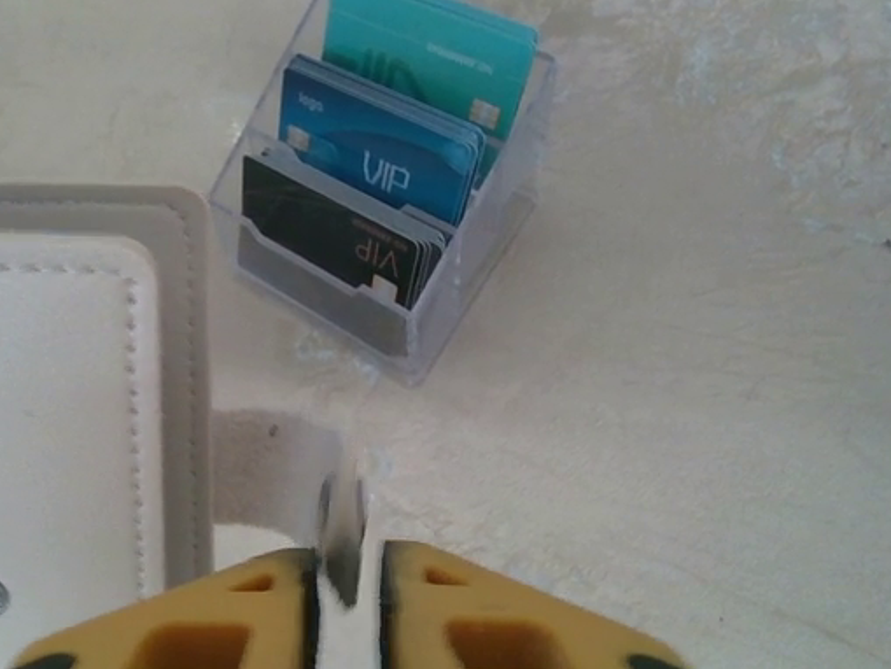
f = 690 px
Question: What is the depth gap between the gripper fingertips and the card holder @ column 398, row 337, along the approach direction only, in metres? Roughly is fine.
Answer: 0.16 meters.

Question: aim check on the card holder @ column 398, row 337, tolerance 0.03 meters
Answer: Nope.

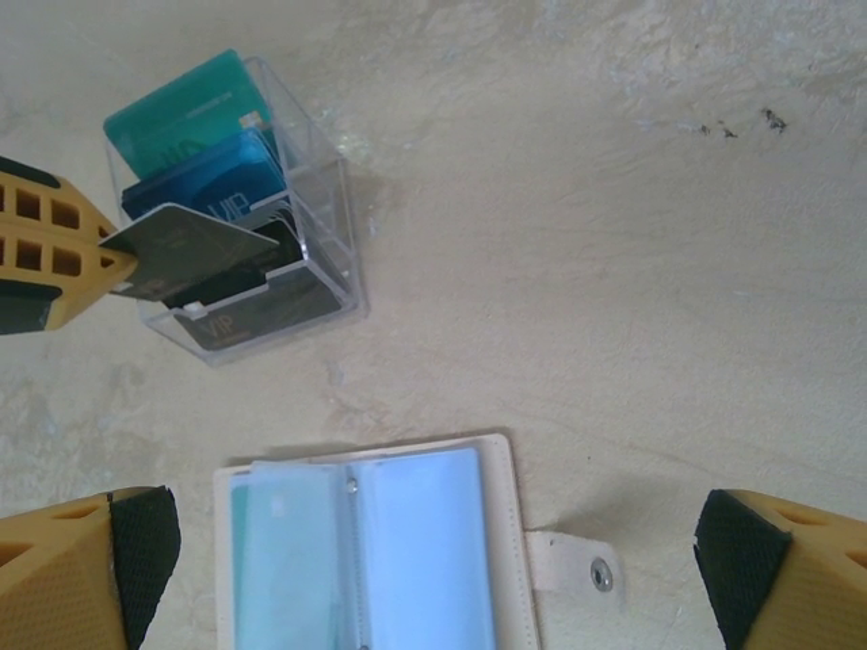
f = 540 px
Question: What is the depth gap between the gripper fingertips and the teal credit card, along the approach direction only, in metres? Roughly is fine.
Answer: 0.20 meters.

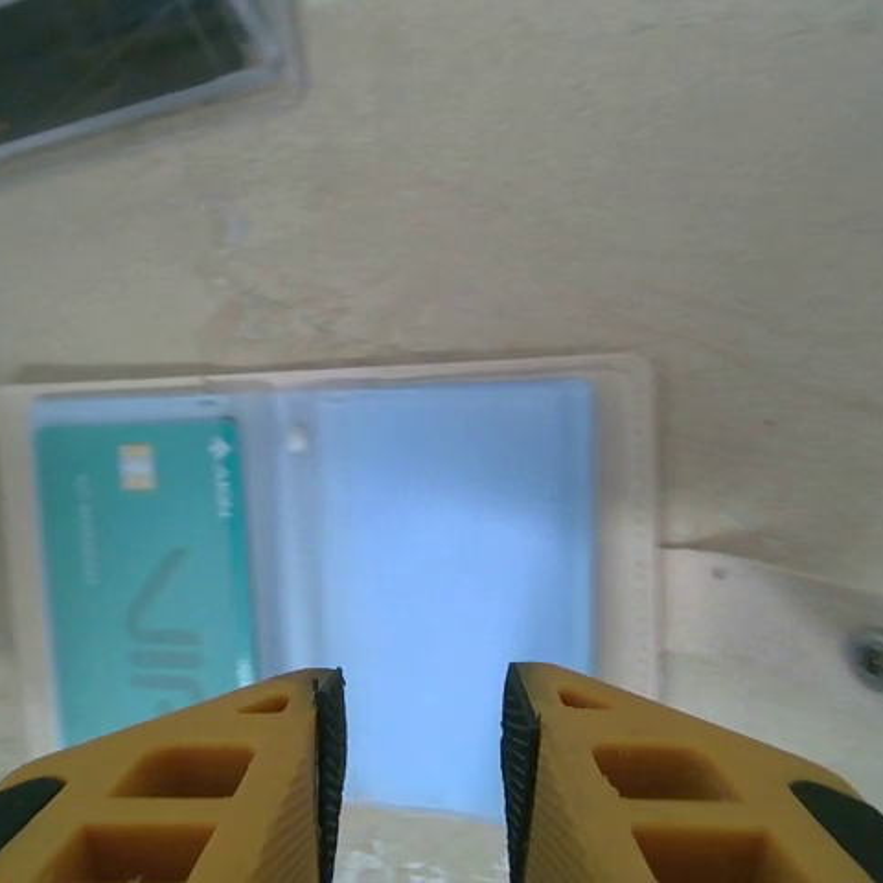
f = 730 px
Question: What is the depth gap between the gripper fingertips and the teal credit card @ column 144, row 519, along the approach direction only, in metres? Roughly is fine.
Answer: 0.08 meters.

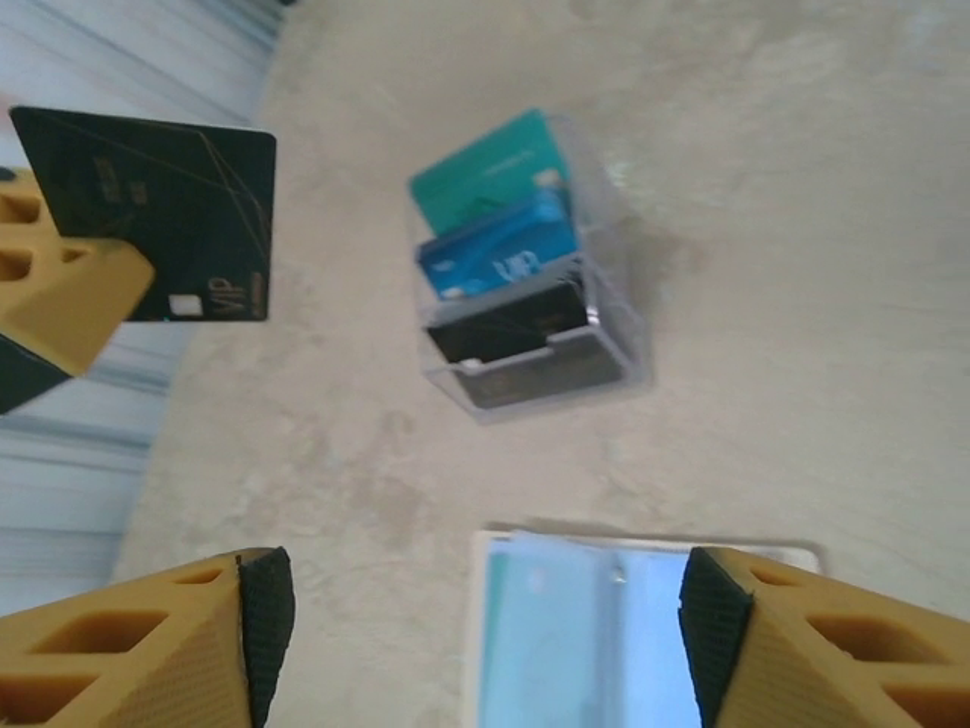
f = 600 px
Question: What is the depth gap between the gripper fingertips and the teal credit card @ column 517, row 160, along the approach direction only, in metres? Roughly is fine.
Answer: 0.22 meters.

